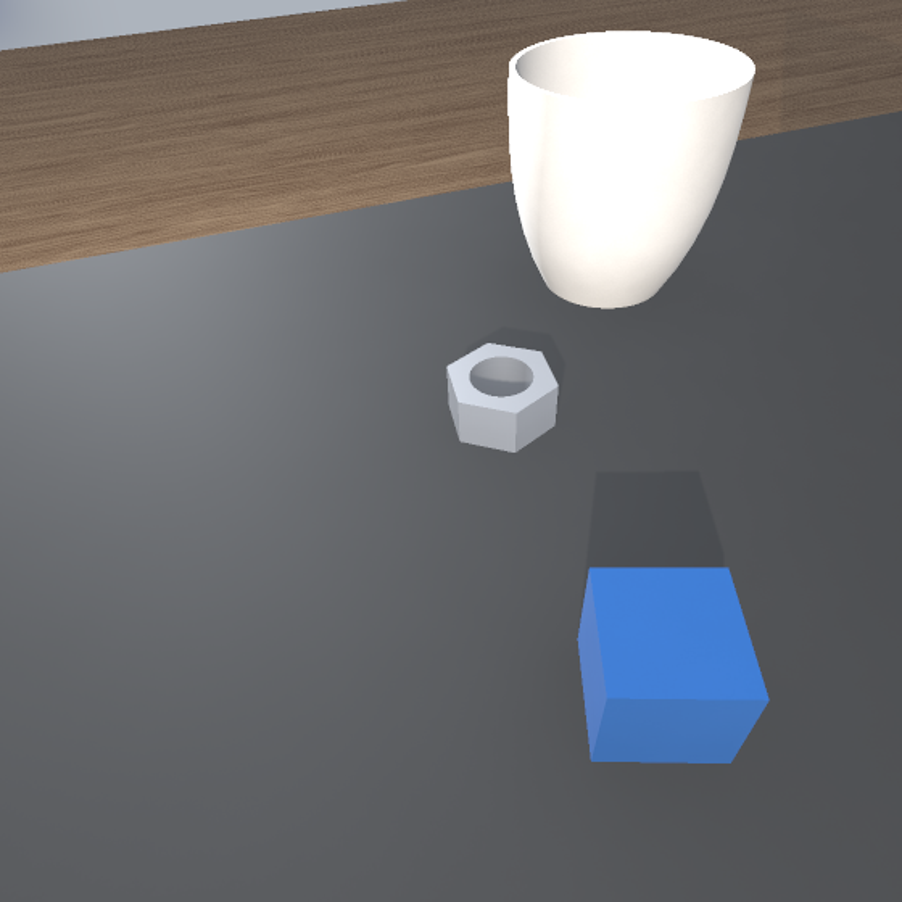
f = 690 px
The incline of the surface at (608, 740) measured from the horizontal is 90 deg.
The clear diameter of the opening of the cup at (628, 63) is 93 mm.
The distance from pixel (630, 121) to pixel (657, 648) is 190 mm.
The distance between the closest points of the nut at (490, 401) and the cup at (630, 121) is 57 mm.
